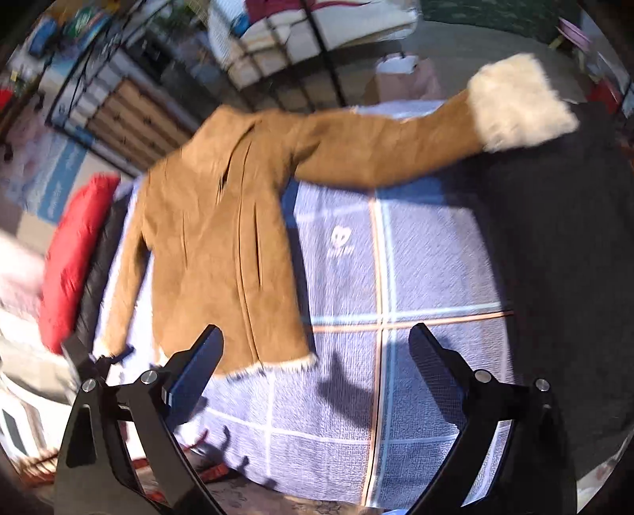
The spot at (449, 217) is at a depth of 265 millimeters.
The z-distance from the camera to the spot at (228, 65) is 957 millimeters.
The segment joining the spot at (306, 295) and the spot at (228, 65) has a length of 1358 millimeters.
